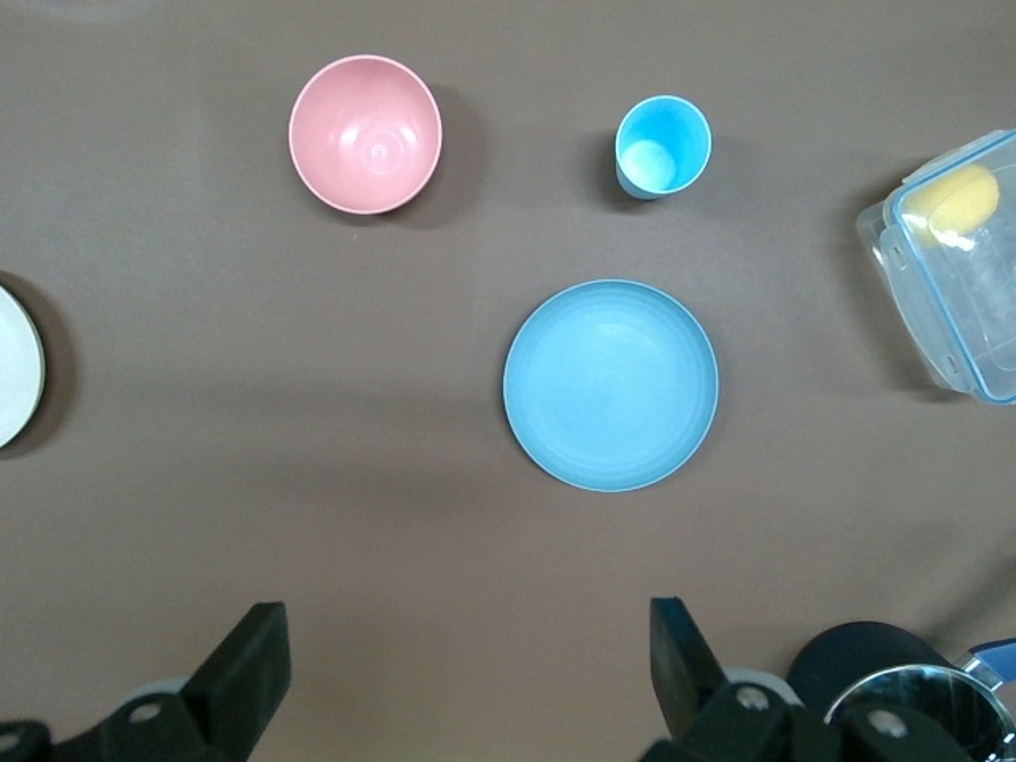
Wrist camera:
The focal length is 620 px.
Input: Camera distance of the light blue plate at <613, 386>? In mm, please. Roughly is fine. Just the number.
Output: 592
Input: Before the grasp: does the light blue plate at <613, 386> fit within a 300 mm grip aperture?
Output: yep
